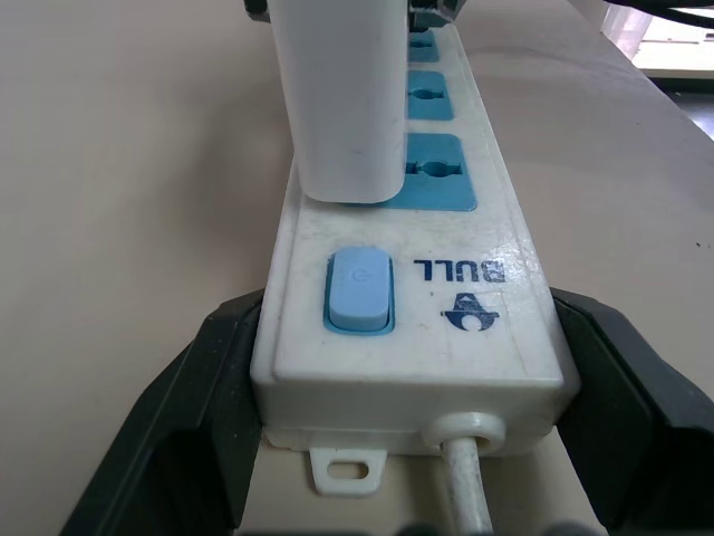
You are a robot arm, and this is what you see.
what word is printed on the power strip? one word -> BULL
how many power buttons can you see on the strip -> just one
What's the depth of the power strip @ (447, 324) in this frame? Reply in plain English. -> Roughly 8.2cm.
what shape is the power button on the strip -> rounded rectangle
